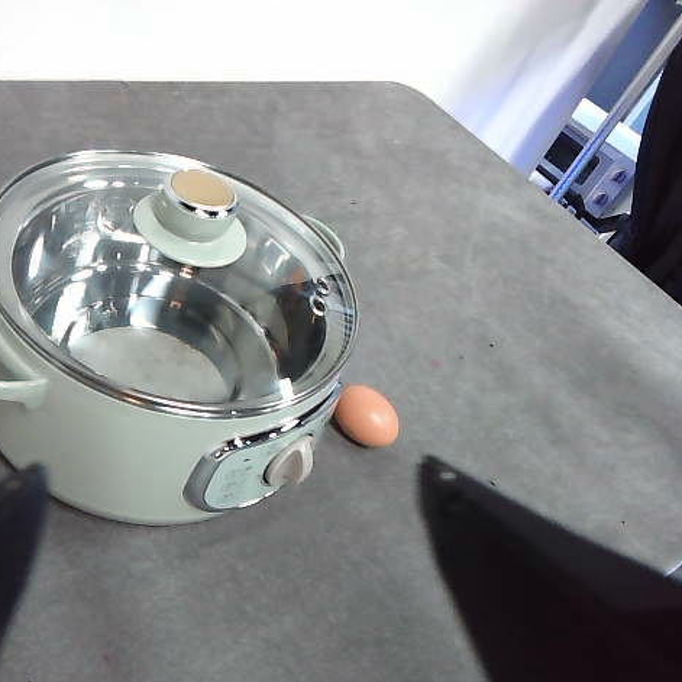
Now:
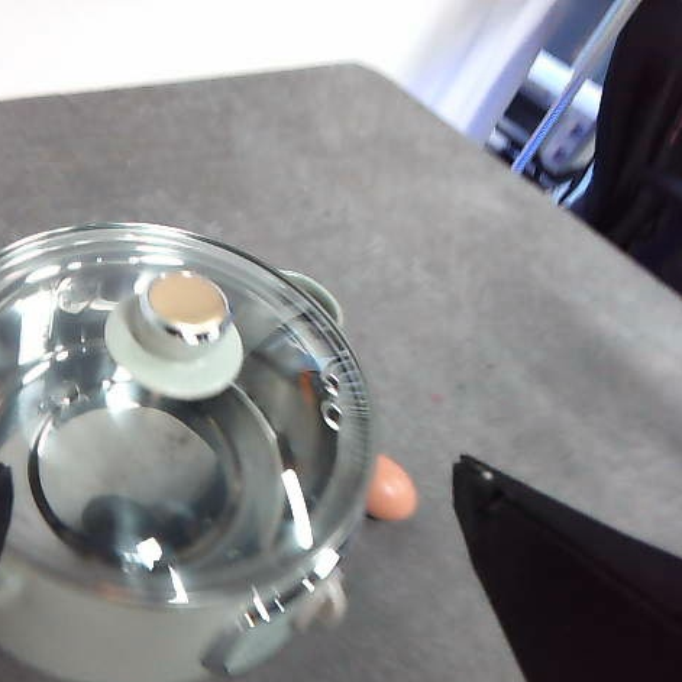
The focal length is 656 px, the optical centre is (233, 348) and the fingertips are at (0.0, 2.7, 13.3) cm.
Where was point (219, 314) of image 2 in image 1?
[228, 204]
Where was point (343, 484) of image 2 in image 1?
[325, 368]
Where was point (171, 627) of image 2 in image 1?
[160, 437]
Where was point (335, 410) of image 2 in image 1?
[321, 302]
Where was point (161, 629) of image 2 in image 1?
[152, 439]
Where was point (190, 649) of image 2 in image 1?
[175, 472]
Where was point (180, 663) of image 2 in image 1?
[166, 491]
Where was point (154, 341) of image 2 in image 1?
[171, 216]
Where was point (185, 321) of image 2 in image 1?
[199, 202]
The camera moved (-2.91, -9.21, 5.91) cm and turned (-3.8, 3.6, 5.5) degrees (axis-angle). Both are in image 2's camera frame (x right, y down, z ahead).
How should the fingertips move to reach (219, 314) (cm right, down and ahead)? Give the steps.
Match in image 1: (228, 204)
Lens distortion: small
Without the rotation = (228, 204) rotated by (3.8, -3.6, -5.5) degrees = (170, 160)
Disparity in y = 160 − 314 = -154 px
Pixels from centre = 160 − 348 = -188 px
Depth = (focal length × move down − pixels from centre × move ahead) / disparity = (656 × (-9.21) − (-188) × 5.91) / (-154) = (-6041.76 − (-1111.08)) / (-154) = -4930.68 / (-154) = 32.0 cm
Right of the camera = (x − centre x) × depth / focal length = (219 − 233) × 32.0 / 656 = -0.7 cm
Down from the camera = (y − centre y) × depth / focal length = (314 − 348) × 32.0 / 656 = -1.7 cm
Offset = (right, down, depth) − fingertips = (-0.7, -1.7, 32.0) − (0.0, 2.7, 13.3) = (-0.7, -4.4, 18.7) cm
Between the fingers? no
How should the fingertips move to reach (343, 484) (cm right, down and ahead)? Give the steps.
Match in image 1: (325, 368)
Lens distortion: small
Without the rotation = (325, 368) rotated by (3.8, -3.6, -5.5) degrees = (283, 318)
Disparity in y = 318 − 484 = -166 px
Pixels from centre = 318 − 348 = -30 px
Depth = (focal length × move down − pixels from centre × move ahead) / disparity = (656 × (-9.21) − (-30) × 5.91) / (-166) = (-6041.76 − (-177.3)) / (-166) = -5864.46 / (-166) = 35.3 cm
Right of the camera = (x − centre x) × depth / focal length = (343 − 233) × 35.3 / 656 = 5.9 cm
Down from the camera = (y − centre y) × depth / focal length = (484 − 348) × 35.3 / 656 = 7.3 cm
Offset = (right, down, depth) − fingertips = (5.9, 7.3, 35.3) − (0.0, 2.7, 13.3) = (5.9, 4.6, 22.0) cm
Between the fingers? no
